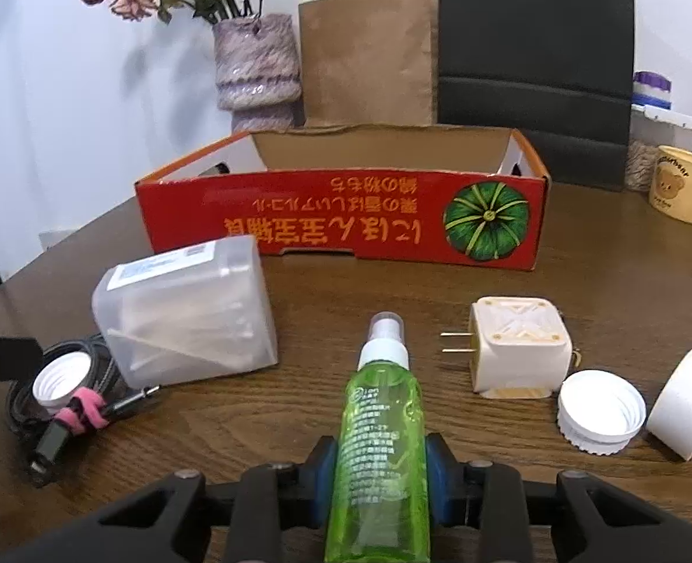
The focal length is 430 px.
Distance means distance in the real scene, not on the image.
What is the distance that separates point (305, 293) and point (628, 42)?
0.497 m

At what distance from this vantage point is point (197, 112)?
2.534ft

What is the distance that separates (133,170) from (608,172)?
3.045 feet

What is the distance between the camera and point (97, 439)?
0.183m

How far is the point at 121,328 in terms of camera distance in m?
0.193

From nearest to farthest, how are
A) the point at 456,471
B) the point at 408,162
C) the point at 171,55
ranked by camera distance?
the point at 456,471 → the point at 408,162 → the point at 171,55

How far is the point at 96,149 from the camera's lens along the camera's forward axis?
2.932ft

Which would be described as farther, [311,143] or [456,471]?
[311,143]

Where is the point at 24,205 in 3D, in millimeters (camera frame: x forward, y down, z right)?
(1085, -282, -1020)

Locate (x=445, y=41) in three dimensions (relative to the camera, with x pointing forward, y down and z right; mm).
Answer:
(488, -314, 119)

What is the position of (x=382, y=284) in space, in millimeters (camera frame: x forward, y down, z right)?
(291, 2, 25)

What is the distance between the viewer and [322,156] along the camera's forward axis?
52.6 cm

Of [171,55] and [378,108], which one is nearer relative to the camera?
[378,108]

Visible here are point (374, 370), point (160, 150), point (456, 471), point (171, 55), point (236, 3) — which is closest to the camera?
point (456, 471)

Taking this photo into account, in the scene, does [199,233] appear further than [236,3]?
No

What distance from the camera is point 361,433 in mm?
120

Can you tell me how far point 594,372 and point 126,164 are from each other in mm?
1001

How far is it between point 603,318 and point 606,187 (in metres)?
0.340

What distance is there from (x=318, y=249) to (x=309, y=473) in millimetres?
244

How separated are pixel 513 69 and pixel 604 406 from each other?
0.465 metres

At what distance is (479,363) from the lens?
0.179 metres

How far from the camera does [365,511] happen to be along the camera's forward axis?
9.6cm

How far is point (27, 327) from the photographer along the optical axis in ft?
0.961
